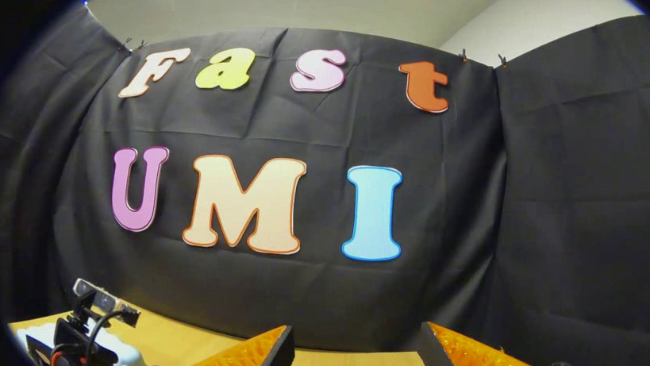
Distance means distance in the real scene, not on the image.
Calculate the distance from the point at x=299, y=45 to the point at x=416, y=158. Tell me briefly. Looks like 27in.
Calculate the distance from the point at x=347, y=235 to the point at x=520, y=287. Tell me briefly. Looks like 23in.
Calculate the distance from the point at x=544, y=237 to the point at x=255, y=298. Tell me briefly. Looks like 35in.
What's the depth of the point at x=299, y=45 in this frame? Tell me briefly. Looks like 35in.
